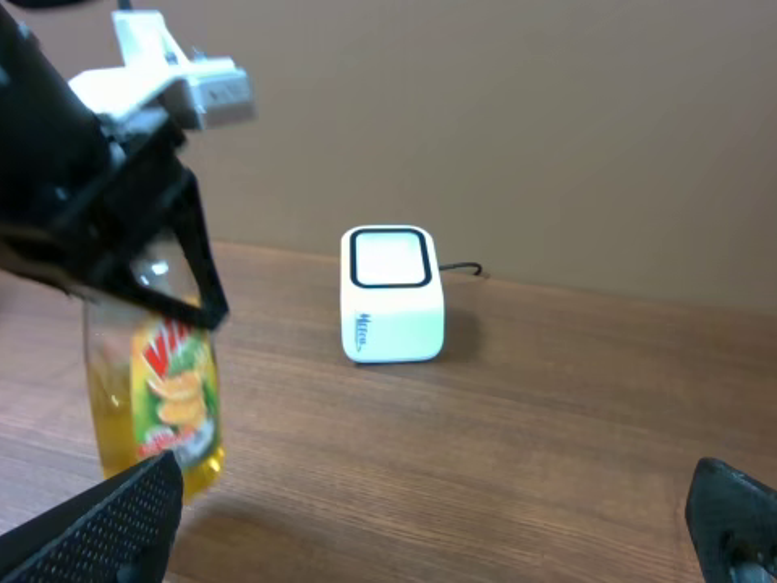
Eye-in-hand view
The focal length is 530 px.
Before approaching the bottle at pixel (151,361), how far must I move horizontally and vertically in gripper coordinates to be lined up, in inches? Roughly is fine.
5 in left / 2 in down
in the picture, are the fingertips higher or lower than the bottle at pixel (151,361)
lower
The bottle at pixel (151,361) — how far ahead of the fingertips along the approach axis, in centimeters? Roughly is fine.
13 cm
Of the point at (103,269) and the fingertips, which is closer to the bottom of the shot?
the fingertips
